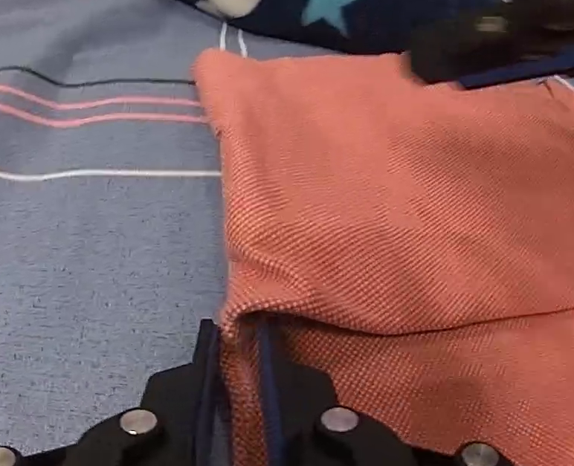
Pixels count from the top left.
Please tell me the depth of the point at (456, 28) as seen from the camera.
Answer: 0.121 m.
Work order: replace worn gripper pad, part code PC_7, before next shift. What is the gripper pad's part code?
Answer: The gripper pad's part code is PC_7.
Looking at this photo, what's the depth of the coral-red garment at pixel (468, 217)?
Answer: 0.170 m.
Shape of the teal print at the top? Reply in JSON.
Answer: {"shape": "star"}
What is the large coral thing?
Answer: A piece of folded fabric
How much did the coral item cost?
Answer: Can't tell from the photo.
Would you say the point at (507, 24) sits under 0.05 m away from the camera?
Answer: No.
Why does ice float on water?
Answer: Ice floats because it is less dense than liquid water.
